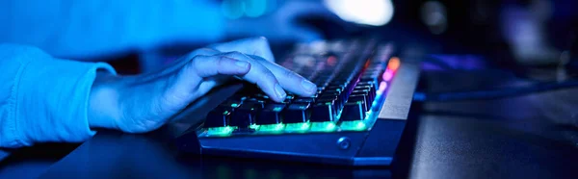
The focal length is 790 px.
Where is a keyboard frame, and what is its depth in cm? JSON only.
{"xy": [327, 143], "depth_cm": 55.8}
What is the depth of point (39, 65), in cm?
68.9
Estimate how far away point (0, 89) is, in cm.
65.8
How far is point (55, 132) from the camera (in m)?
0.671
